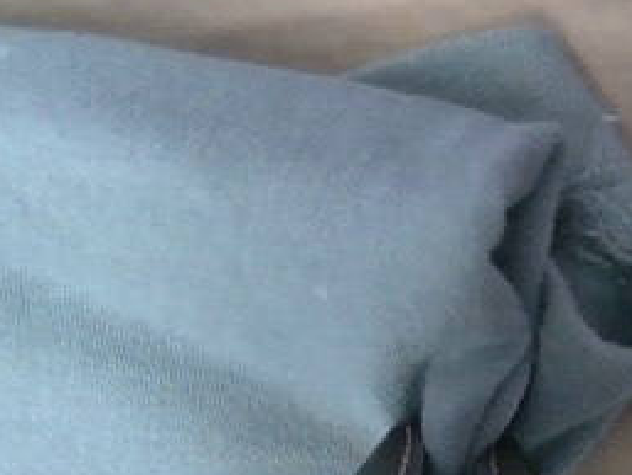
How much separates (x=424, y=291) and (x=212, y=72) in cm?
5.2

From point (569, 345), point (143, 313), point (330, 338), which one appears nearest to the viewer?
point (569, 345)

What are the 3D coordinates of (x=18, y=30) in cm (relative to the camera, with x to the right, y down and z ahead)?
(-5.1, -3.5, 18.2)

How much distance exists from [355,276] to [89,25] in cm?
7.4

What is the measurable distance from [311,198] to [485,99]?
0.096ft

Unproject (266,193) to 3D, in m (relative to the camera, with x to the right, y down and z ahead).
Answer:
(-0.007, -0.006, 0.150)

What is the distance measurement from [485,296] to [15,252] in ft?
0.317

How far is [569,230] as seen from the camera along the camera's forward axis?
0.133m

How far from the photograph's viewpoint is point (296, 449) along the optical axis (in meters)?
0.161

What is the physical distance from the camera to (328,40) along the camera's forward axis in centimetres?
15.6

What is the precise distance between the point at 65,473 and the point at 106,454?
0.045 ft

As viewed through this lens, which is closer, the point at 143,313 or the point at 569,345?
the point at 569,345

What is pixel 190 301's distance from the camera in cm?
16.6

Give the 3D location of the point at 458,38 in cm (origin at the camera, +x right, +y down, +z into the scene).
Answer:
(2.1, -2.9, 14.2)

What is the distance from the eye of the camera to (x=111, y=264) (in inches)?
6.86

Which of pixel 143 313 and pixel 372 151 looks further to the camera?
pixel 143 313

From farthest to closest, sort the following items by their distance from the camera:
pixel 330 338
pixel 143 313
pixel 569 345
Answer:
1. pixel 143 313
2. pixel 330 338
3. pixel 569 345

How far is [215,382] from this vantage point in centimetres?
16.8

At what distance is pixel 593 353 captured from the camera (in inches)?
5.01

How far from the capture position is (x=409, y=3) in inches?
5.80

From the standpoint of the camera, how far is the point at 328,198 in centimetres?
14.4
